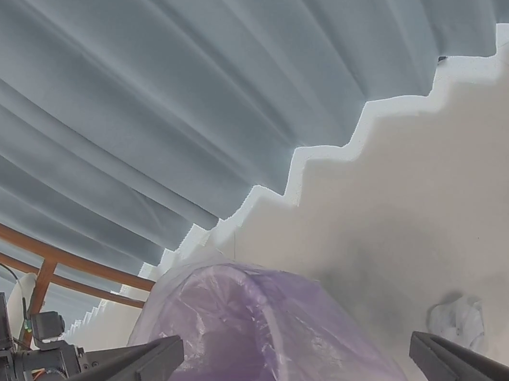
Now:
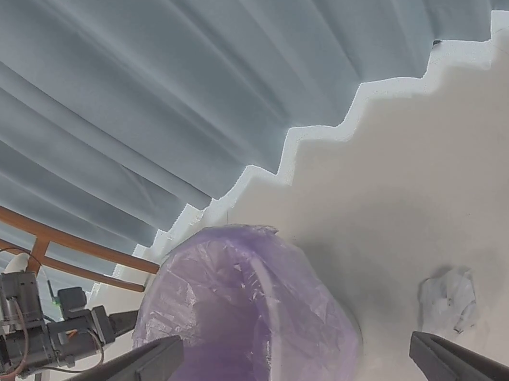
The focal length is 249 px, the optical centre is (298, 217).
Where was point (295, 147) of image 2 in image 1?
[301, 168]
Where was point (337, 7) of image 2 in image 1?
[340, 26]
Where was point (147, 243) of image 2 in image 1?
[155, 262]
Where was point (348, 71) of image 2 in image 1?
[353, 89]
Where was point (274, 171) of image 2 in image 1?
[281, 192]
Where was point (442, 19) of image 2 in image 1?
[447, 35]
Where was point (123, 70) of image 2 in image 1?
[127, 93]
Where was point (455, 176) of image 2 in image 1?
[464, 197]
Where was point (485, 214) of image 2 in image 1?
[495, 237]
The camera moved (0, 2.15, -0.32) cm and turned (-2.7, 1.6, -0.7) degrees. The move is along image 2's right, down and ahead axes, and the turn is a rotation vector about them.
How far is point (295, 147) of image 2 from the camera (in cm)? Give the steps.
Same point in image 1: (301, 168)
Lens distortion: small
With the camera's turn undone = (301, 168) rotated by (2.7, -1.6, 0.7) degrees = (295, 156)
Disparity in y = 156 − 147 = 9 px, too small to triangulate
Depth ≈ 59.8 cm
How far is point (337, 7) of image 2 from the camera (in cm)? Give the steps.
Same point in image 1: (340, 26)
Lens distortion: too large to triangulate
Depth ≈ 35.8 cm
